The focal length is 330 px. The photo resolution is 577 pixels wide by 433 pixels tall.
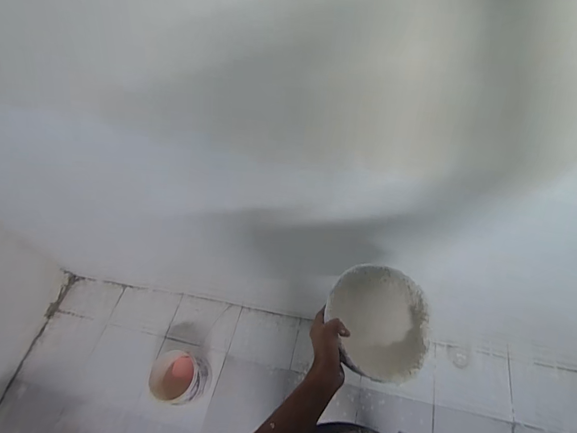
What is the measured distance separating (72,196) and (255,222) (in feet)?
2.40

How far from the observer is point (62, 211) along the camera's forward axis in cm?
141.7

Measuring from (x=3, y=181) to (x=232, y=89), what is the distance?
857 millimetres

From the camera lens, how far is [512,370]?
1.21 m

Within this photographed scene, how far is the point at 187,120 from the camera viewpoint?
161.3cm

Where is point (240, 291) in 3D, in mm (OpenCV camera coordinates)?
(-212, 344, 1536)

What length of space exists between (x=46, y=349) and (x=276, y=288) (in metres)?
0.99

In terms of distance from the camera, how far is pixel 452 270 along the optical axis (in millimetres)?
1303

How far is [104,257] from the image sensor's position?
5.457ft

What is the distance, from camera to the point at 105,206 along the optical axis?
5.076ft

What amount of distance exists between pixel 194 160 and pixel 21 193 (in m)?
0.68

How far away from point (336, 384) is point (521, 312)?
1097 millimetres

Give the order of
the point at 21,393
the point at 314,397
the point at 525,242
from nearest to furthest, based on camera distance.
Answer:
the point at 314,397 → the point at 525,242 → the point at 21,393

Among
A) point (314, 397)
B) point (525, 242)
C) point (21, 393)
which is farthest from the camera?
point (21, 393)

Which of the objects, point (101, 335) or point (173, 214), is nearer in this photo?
point (101, 335)

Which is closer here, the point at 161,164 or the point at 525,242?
the point at 525,242

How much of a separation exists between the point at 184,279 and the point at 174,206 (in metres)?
0.39

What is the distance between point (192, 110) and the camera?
1.58m

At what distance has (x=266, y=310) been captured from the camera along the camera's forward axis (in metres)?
1.50

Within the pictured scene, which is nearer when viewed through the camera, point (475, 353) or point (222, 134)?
point (475, 353)

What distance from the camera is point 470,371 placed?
1269 mm

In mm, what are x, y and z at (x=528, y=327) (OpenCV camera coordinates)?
(931, 431, 1186)

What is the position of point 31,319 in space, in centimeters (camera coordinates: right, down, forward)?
(-105.3, 42.5, 146.5)
